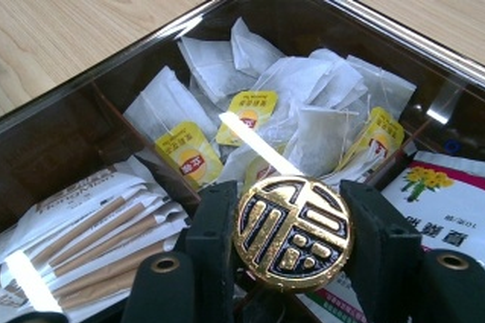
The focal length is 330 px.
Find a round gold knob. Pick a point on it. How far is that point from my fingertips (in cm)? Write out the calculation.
Where the fingertips would meet: at (285, 202), depth ≈ 11.2 cm
Round gold knob: at (291, 232), depth ≈ 8.5 cm
Forward = object depth − fingertip depth = 8.5 − 11.2 = -2.7 cm
Right of the fingertips ≈ -0.1 cm
Down from the fingertips ≈ 0.6 cm
Total distance = √(forward² + right² + down²) = √((-2.7)² + (-0.1)² + 0.6²) = 2.8 cm
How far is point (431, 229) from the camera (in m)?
0.13
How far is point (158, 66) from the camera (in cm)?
17.3
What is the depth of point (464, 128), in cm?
16.1
